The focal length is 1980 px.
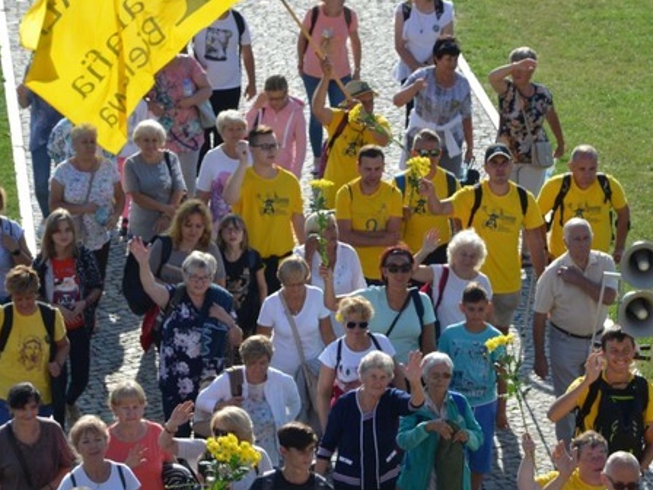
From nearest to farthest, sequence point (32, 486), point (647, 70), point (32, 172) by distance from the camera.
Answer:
1. point (32, 486)
2. point (32, 172)
3. point (647, 70)

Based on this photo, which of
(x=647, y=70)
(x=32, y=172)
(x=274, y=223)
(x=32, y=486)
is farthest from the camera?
(x=647, y=70)

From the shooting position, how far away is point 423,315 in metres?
14.7

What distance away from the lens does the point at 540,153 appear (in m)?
18.6

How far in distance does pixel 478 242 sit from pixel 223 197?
2682mm

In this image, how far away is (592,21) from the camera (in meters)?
26.3

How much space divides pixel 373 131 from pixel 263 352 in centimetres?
445

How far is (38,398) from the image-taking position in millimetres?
13020

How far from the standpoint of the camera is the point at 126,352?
17.0 m

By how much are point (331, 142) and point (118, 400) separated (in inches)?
216

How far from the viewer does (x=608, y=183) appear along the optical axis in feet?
54.7

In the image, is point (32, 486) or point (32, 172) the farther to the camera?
point (32, 172)

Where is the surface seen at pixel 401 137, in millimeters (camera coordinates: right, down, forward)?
(815, -1164, 21531)

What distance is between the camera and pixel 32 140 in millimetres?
18671

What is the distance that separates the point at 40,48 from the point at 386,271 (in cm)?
340

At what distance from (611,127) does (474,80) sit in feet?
6.26

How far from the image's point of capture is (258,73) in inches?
918

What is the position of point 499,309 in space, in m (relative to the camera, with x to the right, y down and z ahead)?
(1.43, 0.54, 16.44)

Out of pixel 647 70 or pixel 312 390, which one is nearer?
pixel 312 390

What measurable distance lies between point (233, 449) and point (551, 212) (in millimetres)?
6271

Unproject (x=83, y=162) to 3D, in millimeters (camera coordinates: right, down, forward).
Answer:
(-2037, -692, 16728)

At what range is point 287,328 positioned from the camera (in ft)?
48.3

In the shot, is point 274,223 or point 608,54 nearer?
point 274,223
